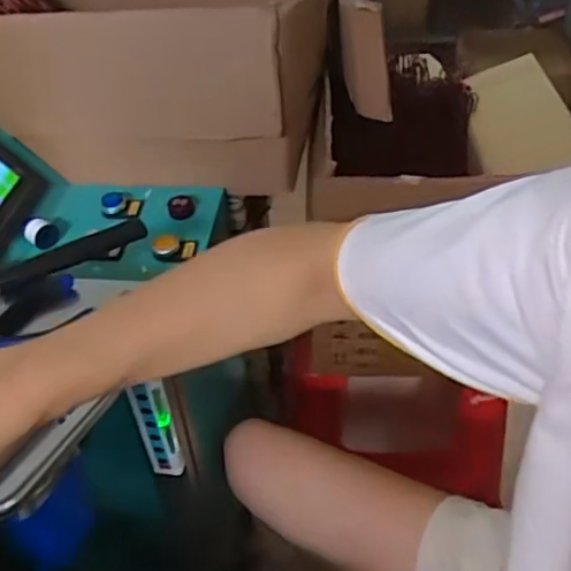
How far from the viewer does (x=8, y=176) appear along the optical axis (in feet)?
2.288

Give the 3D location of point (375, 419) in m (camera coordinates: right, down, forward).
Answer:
(0.147, 0.218, 1.094)

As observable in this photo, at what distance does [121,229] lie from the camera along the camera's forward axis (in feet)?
1.777

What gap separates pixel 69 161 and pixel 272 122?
9.52 inches

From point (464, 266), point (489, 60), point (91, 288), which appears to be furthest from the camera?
point (489, 60)

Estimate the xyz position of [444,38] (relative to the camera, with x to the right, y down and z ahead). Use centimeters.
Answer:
(55.9, -86.9, 224.5)

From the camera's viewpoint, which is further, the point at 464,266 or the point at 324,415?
the point at 324,415

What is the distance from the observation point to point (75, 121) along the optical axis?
0.682m

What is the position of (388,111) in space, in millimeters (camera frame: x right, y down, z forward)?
(115, -196, 716)

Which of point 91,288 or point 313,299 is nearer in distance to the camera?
point 313,299

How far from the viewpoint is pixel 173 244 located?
0.655 metres

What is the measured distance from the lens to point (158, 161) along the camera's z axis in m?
0.726

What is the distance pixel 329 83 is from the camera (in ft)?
2.465

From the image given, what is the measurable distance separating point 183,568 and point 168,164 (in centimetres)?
57.7

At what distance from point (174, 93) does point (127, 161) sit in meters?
0.103

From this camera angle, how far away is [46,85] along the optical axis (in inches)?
25.96

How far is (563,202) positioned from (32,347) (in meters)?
0.276

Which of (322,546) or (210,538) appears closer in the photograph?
(322,546)

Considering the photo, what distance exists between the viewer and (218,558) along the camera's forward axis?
37.28 inches

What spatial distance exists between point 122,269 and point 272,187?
212 mm

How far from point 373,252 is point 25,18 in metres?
0.485

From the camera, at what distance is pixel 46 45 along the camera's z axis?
638mm

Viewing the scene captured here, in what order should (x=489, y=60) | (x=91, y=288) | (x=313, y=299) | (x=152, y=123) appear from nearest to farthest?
1. (x=313, y=299)
2. (x=91, y=288)
3. (x=152, y=123)
4. (x=489, y=60)
